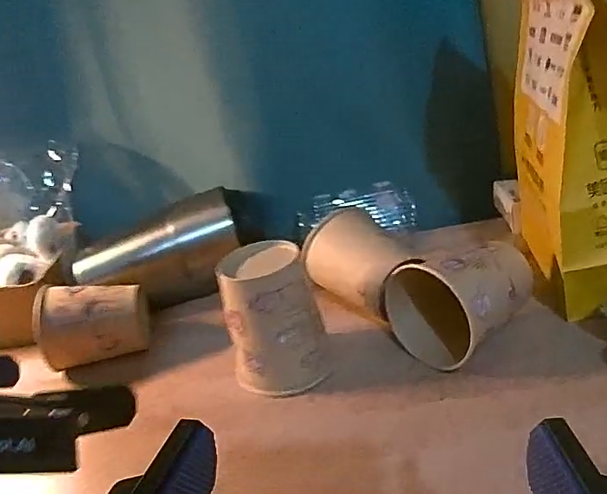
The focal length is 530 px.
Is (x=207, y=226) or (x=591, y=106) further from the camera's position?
(x=207, y=226)

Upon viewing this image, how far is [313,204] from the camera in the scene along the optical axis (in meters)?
0.497

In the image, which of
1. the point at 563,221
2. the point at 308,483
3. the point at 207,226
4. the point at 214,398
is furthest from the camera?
the point at 207,226

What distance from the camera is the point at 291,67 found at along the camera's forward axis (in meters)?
0.470

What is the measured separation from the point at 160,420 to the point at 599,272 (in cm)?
31.7

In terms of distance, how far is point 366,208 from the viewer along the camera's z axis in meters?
0.475

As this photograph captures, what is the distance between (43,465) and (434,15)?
474 millimetres

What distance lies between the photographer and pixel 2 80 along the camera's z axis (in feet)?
1.552

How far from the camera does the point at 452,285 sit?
30.0cm

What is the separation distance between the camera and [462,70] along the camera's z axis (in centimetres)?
48.9

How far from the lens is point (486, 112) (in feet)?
1.665

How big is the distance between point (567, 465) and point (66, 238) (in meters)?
0.516

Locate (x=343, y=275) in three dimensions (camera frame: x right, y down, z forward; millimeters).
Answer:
(30, 21, 395)

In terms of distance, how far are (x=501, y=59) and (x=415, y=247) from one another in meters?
0.205

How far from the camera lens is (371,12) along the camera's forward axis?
45.3cm

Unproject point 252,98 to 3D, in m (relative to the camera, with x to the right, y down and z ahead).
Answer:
(-0.049, -0.138, 0.482)

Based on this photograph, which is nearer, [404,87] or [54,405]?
[54,405]

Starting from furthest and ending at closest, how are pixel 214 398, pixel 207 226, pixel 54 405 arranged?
pixel 207 226
pixel 214 398
pixel 54 405

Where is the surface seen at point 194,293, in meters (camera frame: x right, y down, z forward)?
(-0.101, 0.042, 0.479)

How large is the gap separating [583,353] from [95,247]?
0.420m

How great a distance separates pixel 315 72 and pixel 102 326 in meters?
0.287

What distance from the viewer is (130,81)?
494 millimetres

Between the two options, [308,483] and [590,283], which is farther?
[590,283]
